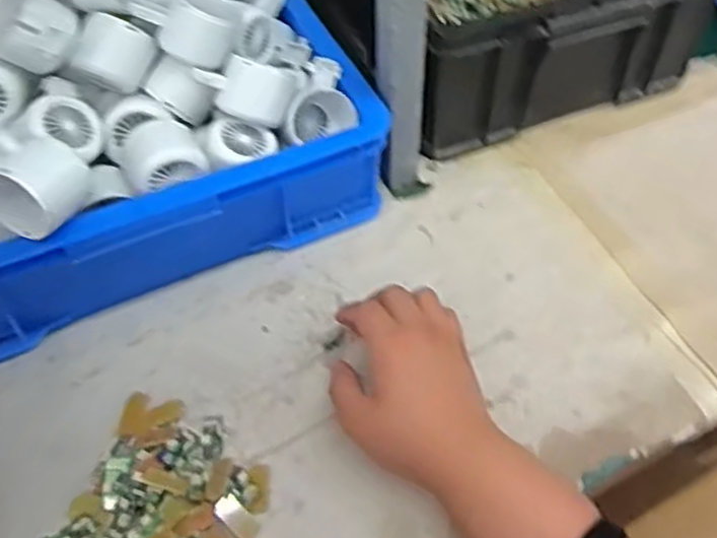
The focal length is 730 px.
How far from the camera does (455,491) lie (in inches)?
20.04

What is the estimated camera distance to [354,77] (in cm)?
63.0

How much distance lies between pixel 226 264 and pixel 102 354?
120 mm

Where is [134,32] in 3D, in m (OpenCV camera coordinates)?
(-0.177, -0.190, 0.576)

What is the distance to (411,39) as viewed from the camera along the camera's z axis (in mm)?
565

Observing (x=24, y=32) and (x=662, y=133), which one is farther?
(x=662, y=133)

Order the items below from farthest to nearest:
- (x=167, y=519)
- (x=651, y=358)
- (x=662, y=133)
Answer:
(x=662, y=133) → (x=651, y=358) → (x=167, y=519)

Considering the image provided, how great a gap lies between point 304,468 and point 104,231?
0.729 feet

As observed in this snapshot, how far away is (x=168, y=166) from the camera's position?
563 millimetres

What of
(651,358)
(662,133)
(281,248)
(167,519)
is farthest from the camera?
(662,133)

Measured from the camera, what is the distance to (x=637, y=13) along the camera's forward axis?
0.656 m

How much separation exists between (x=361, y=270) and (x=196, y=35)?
24.4cm

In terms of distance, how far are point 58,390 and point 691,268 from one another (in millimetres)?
533

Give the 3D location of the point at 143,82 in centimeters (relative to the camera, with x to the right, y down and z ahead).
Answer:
(-17.6, -15.7, 60.4)

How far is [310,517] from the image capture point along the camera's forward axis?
54.2 centimetres

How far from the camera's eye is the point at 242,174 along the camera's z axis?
0.571 meters

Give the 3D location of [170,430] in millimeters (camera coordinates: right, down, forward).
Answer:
(-132, 110, 572)

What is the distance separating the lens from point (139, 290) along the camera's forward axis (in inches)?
25.51

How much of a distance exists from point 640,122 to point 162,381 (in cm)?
54.3

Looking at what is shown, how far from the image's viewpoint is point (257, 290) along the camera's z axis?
0.648 metres

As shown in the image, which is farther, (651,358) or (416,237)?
(416,237)

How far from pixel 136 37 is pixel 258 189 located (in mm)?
156

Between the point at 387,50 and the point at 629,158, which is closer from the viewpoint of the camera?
the point at 387,50
